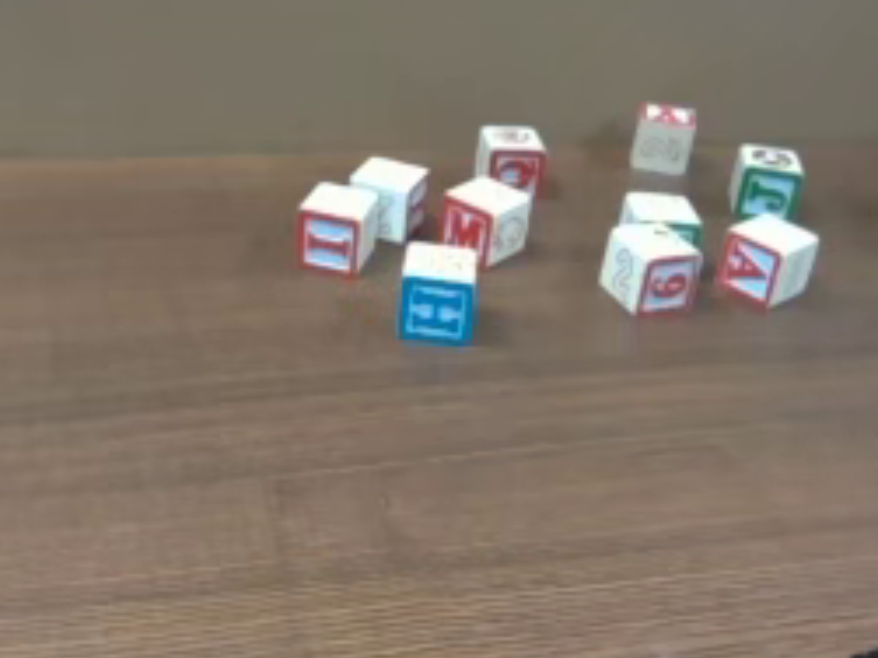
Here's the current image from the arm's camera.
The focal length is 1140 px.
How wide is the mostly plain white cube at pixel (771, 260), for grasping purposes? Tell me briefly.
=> Approximately 4.1 cm.
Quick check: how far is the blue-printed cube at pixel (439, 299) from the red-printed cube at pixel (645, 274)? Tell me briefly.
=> Just about 10.0 cm.
